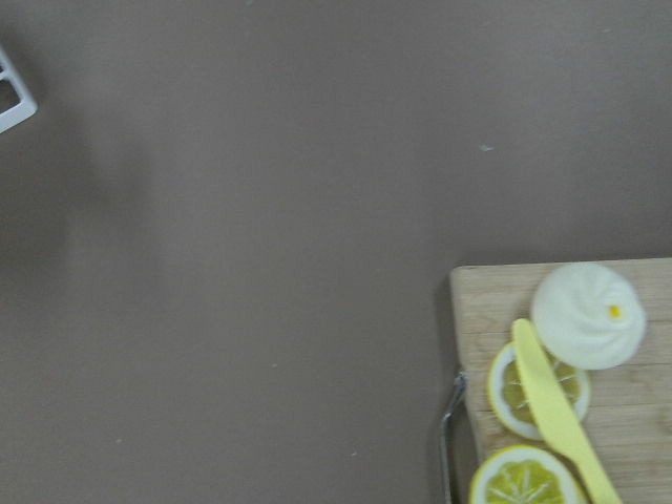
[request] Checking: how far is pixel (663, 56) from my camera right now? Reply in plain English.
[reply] Its depth is about 34.2 cm.
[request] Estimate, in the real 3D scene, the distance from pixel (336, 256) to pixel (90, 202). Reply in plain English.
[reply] Approximately 16.1 cm.
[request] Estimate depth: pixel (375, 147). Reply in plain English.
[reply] The camera is 32.4 cm from pixel (375, 147).
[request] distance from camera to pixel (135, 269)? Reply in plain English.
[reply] Approximately 30.6 cm.
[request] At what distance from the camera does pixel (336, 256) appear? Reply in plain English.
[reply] Around 31.0 cm.
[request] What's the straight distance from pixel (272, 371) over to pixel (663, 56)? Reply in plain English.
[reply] 34.5 cm
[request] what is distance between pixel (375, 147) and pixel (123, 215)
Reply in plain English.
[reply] I'd say 16.9 cm.
